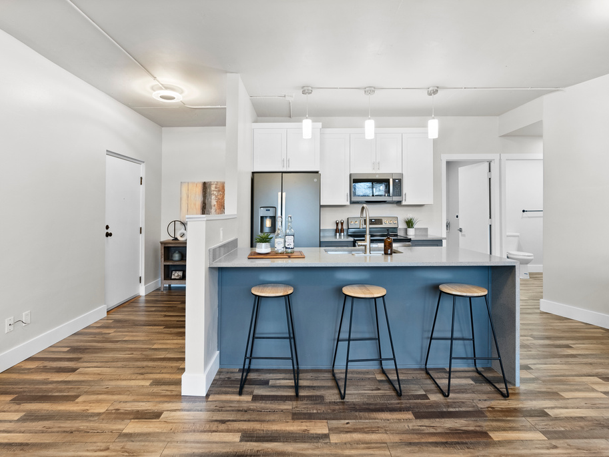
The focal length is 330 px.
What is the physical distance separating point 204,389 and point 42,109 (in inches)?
114

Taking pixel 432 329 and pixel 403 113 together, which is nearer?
pixel 432 329

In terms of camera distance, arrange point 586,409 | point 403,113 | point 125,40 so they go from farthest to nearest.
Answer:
point 403,113, point 125,40, point 586,409

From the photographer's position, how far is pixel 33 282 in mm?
3007

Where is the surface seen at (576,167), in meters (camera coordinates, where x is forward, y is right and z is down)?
(3.63, 3.11, -0.70)

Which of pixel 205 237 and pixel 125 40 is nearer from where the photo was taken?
pixel 205 237

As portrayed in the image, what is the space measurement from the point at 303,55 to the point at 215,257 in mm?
1997

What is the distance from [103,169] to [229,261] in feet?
8.77

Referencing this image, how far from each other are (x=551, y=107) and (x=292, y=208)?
3.44 metres

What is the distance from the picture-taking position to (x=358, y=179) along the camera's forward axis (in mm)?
4572

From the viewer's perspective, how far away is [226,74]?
11.4 feet

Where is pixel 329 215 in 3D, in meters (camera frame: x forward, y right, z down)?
(4.94, 0.38, -0.20)

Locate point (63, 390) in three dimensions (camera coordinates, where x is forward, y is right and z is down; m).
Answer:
(2.34, -1.65, 1.11)

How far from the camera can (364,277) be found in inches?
101

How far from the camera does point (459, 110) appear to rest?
15.0 ft

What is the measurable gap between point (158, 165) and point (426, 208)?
4308 millimetres

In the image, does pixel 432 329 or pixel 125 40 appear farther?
pixel 125 40

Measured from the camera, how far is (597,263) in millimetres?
3432

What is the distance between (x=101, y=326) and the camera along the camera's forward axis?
12.3 ft

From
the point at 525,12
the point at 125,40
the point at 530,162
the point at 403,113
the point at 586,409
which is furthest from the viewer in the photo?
the point at 530,162

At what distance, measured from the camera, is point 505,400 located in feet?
6.81

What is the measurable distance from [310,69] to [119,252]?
342cm

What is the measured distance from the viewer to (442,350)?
257 centimetres
